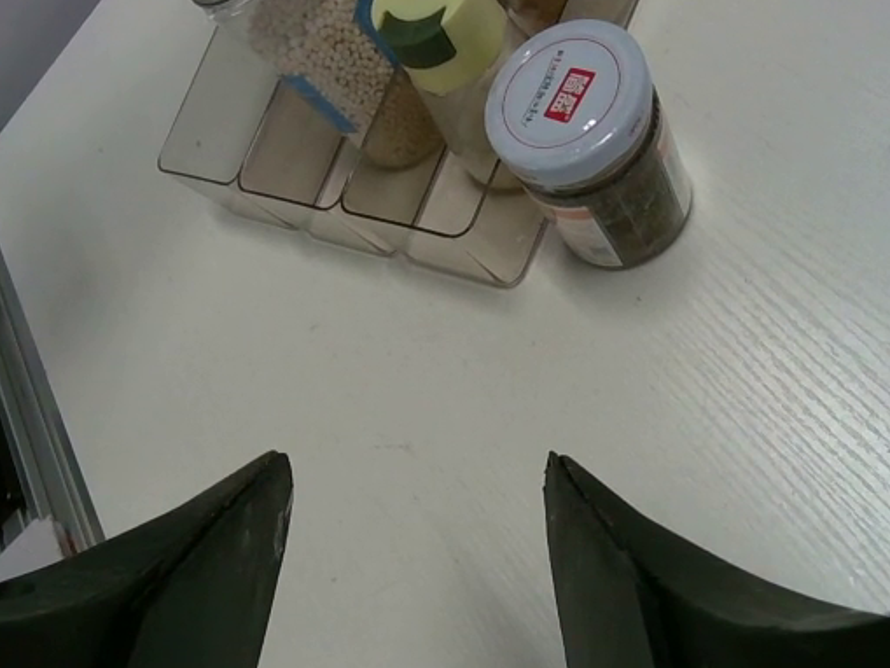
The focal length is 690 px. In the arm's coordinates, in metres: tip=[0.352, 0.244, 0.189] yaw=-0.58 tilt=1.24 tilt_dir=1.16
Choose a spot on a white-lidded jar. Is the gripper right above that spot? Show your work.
White-lidded jar: at (576, 125)
Going straight down, the gripper lands at: (612, 540)
Gap right in the picture ~ 0.022 m, after correcting for the viewing angle (in raw pixels, the point is left of the landing spot)
Gap up in the picture ~ 0.133 m
Picture right, in the arm's axes = (cos(yaw), sin(yaw)) = (cos(-0.58), sin(-0.58)) = (0.836, -0.548)
Picture up, in the arm's axes = (-sin(yaw), cos(yaw)) = (0.548, 0.836)
Move = gap right * picture right + gap up * picture up = 0.022 * (0.836, -0.548) + 0.133 * (0.548, 0.836) = (0.091, 0.099) m
Goal = tip + move = (0.352, 0.244) + (0.091, 0.099) = (0.443, 0.343) m
Length of the move = sqrt(0.091**2 + 0.099**2) = 0.134 m
Lined up (within 0.02 m)? 0.134 >= 0.02, so no
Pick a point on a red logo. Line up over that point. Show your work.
Red logo: at (576, 84)
Going straight down, the gripper lands at: (612, 540)
Gap right in the picture ~ 0.023 m, after correcting for the viewing angle (in raw pixels, the point is left of the landing spot)
Gap up in the picture ~ 0.149 m
Picture right, in the arm's axes = (cos(yaw), sin(yaw)) = (cos(-0.58), sin(-0.58)) = (0.836, -0.548)
Picture up, in the arm's axes = (-sin(yaw), cos(yaw)) = (0.548, 0.836)
Move = gap right * picture right + gap up * picture up = 0.023 * (0.836, -0.548) + 0.149 * (0.548, 0.836) = (0.101, 0.112) m
Goal = tip + move = (0.352, 0.244) + (0.101, 0.112) = (0.453, 0.356) m
Length of the move = sqrt(0.101**2 + 0.112**2) = 0.151 m
Lined up before the move (within 0.02 m)? 0.151 >= 0.02, so no
